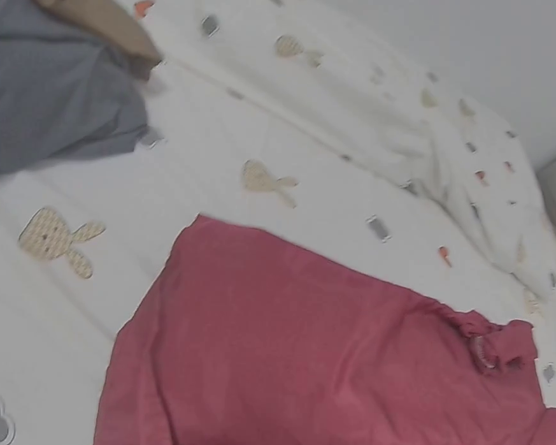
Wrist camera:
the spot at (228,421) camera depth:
0.236m
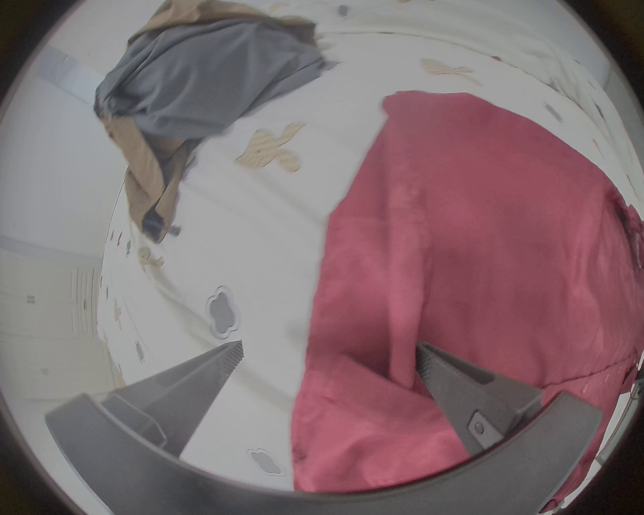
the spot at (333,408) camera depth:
0.083m
